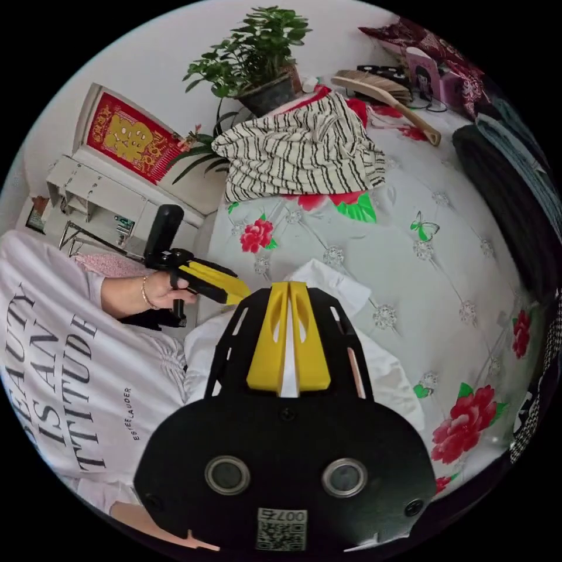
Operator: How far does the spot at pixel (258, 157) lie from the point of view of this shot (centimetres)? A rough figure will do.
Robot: around 26 centimetres
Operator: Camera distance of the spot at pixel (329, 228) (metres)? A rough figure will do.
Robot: around 0.23 metres
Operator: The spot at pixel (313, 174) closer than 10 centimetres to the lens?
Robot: no
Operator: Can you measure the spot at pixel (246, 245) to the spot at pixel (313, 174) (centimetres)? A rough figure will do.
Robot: around 17 centimetres
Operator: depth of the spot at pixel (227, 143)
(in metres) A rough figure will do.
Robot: around 0.26 metres
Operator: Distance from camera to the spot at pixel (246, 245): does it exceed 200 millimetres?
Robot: yes
